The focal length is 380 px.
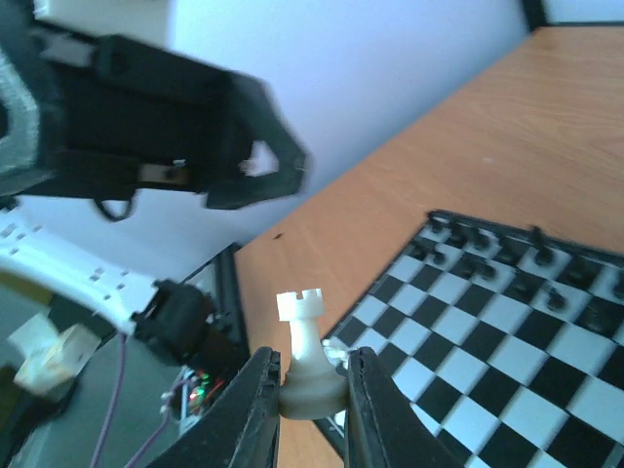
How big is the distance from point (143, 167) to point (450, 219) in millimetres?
339

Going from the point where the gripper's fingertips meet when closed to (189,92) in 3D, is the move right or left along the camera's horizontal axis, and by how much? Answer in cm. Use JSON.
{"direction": "left", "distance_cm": 5.7}

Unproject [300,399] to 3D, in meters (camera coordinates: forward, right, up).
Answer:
(0.081, -0.002, -0.036)

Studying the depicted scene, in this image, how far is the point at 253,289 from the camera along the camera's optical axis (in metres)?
0.626

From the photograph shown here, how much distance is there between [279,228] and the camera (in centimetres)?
71.9

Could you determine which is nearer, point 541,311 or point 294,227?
point 541,311

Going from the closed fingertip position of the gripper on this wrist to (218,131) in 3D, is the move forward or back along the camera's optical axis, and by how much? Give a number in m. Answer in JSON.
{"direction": "forward", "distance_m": 0.088}

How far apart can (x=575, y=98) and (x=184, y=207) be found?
2.133 ft

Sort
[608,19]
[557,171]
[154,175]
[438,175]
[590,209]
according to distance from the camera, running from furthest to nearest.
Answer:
[608,19] → [438,175] → [557,171] → [590,209] → [154,175]

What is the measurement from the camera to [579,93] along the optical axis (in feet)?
1.643

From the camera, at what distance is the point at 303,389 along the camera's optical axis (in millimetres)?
82

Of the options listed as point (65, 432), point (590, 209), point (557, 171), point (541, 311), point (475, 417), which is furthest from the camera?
point (65, 432)

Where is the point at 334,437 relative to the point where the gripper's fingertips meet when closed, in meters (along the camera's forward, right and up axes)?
(0.253, 0.020, -0.156)

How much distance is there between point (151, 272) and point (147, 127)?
67.0 centimetres

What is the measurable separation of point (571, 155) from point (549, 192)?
0.061 meters

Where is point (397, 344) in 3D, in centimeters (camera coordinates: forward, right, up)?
(37.8, 8.5, -11.2)

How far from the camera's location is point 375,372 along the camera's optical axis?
76mm

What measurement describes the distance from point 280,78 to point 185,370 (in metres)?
0.506

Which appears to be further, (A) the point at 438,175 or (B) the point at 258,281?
(B) the point at 258,281

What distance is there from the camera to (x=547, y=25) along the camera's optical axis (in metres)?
0.701

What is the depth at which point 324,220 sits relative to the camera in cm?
64.6

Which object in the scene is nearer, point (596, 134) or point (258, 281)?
point (596, 134)

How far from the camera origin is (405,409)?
0.063 m

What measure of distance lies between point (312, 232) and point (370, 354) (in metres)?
0.556

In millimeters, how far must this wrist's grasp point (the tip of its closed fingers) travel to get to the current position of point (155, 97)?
136

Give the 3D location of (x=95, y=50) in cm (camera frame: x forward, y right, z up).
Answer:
(15.1, -8.7, 7.3)

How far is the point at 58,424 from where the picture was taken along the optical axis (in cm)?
69.0
